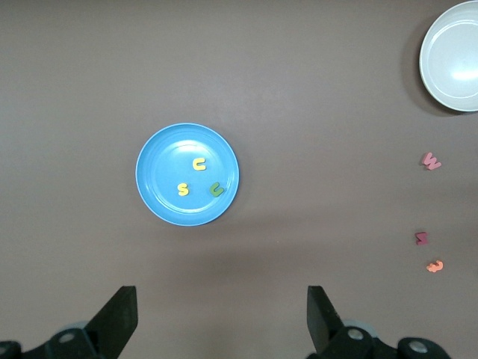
Report the depth value at the blue plate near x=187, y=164. I'd estimate 56.9 cm.
You're trying to reach the blue plate. Move left or right? It's left for the blue plate.
